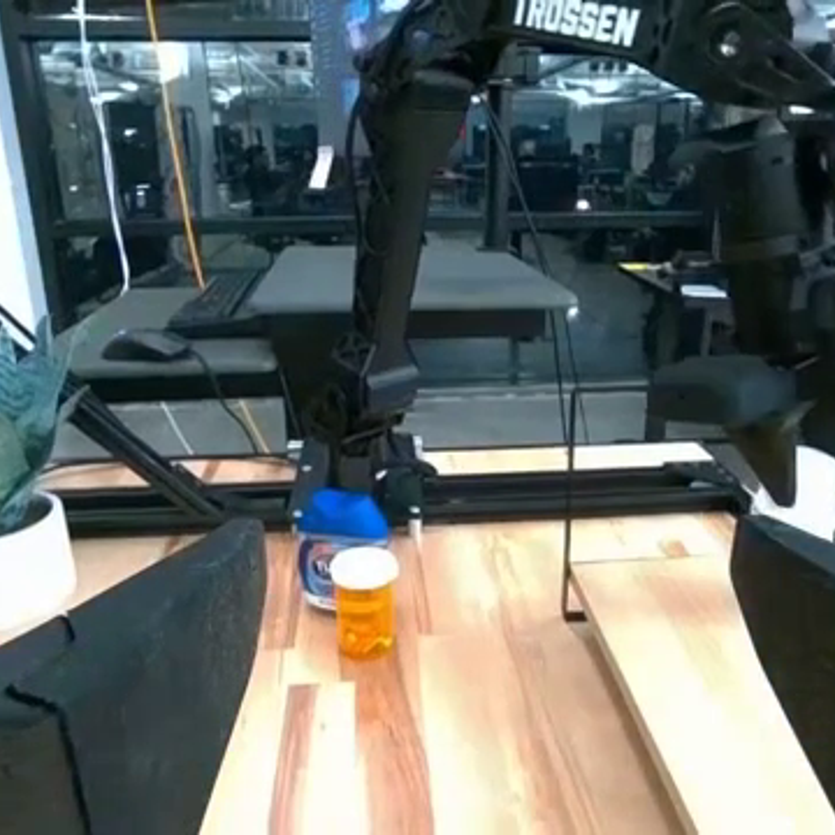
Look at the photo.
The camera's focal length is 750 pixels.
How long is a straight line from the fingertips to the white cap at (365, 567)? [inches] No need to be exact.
Approx. 16 in

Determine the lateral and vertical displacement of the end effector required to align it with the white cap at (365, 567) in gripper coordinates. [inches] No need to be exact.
Left by 2 in and down by 9 in

